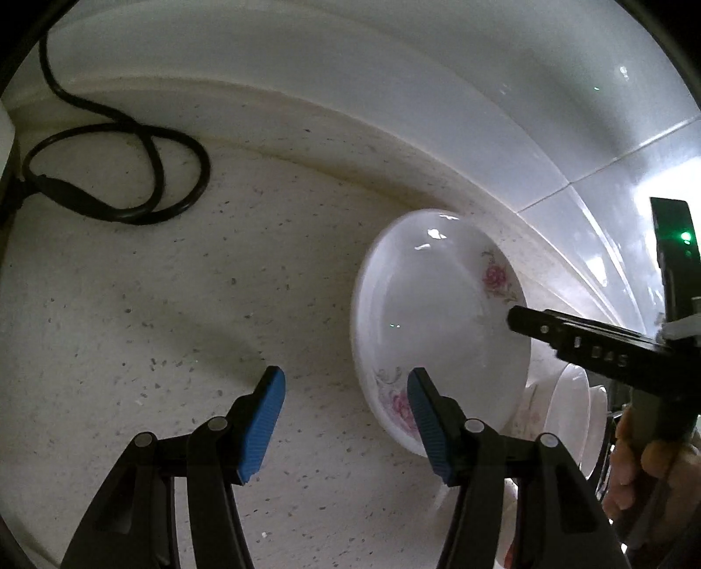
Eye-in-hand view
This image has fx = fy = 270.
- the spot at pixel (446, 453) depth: 6.9 centimetres
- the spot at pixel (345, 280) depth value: 16.1 centimetres
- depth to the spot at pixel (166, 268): 12.0 centimetres
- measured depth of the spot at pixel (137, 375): 10.3 centimetres
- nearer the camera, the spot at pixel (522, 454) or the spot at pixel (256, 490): the spot at pixel (522, 454)
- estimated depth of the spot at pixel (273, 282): 14.3 centimetres
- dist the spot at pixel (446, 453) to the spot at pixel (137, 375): 14.3 centimetres
